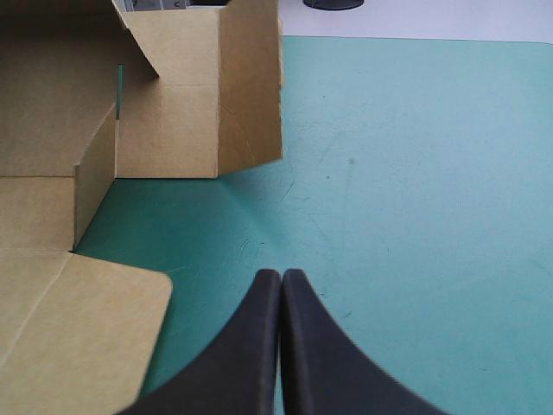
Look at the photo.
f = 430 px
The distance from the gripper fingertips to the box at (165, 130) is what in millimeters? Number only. 349
